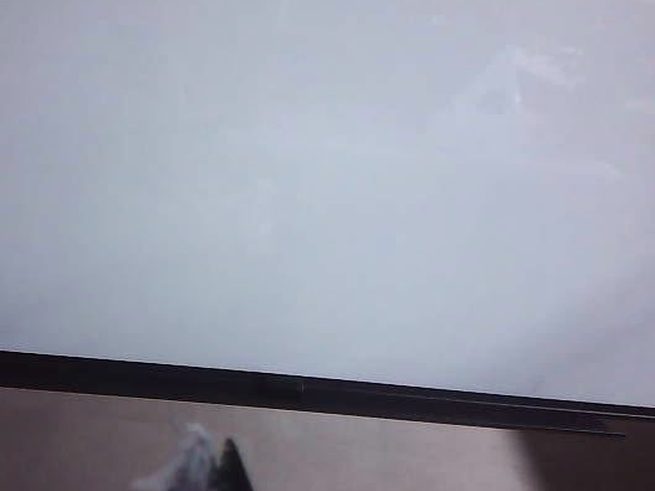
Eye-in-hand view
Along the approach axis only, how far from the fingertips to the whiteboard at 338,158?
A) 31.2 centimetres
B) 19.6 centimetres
A) 31.2 centimetres
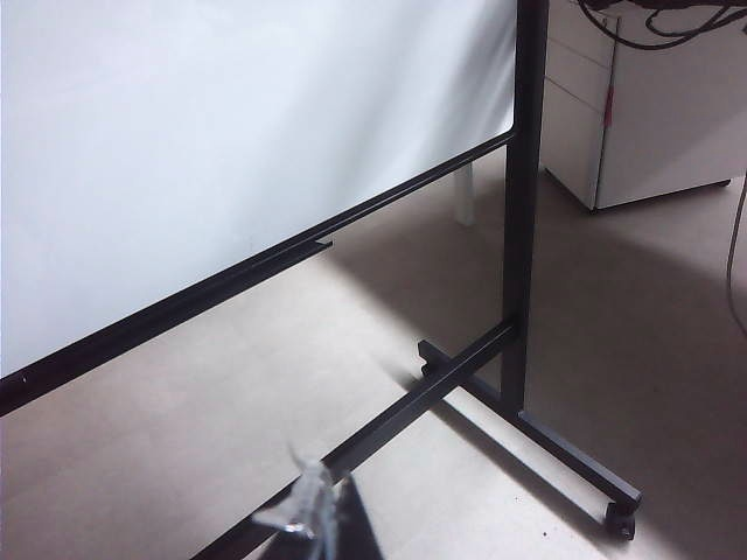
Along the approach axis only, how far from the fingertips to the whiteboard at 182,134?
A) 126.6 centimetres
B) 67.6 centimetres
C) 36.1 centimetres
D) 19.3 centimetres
C) 36.1 centimetres
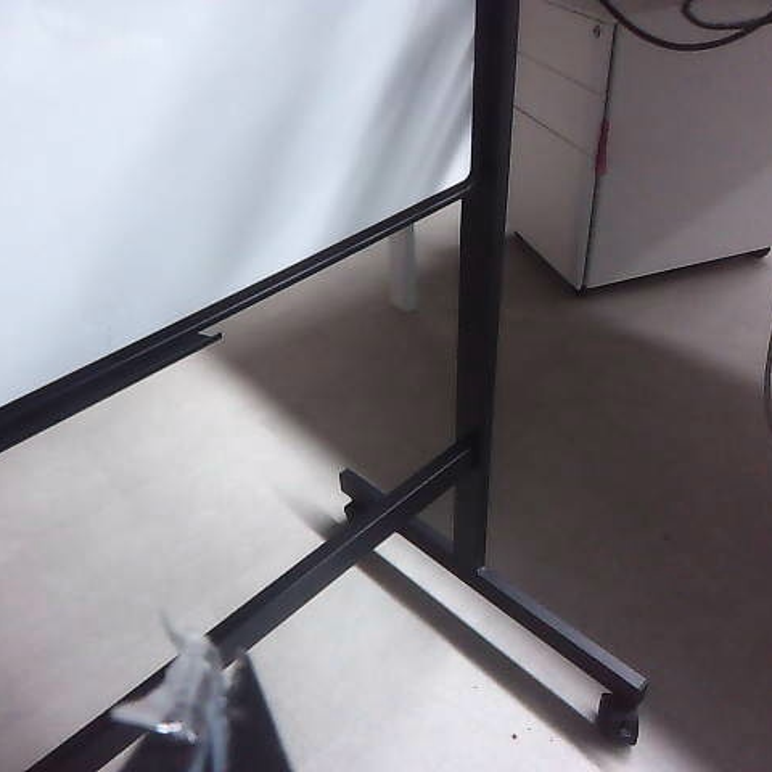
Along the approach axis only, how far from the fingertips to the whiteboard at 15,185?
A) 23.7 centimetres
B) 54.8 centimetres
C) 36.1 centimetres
C) 36.1 centimetres
